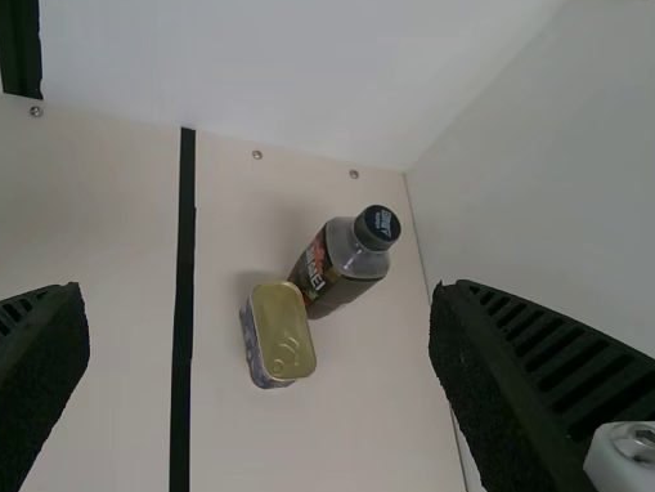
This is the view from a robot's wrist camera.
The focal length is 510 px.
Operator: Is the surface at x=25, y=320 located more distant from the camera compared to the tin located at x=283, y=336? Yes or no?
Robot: no
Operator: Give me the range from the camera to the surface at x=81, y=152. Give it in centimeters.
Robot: ~54.1 centimeters
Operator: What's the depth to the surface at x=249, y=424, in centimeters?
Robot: ~47.9 centimeters
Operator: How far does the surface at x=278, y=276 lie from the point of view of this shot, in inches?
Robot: ~22.7 inches
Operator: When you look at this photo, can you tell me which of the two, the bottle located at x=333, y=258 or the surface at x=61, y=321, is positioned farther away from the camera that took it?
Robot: the bottle located at x=333, y=258
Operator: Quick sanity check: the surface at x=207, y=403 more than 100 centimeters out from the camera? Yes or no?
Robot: no
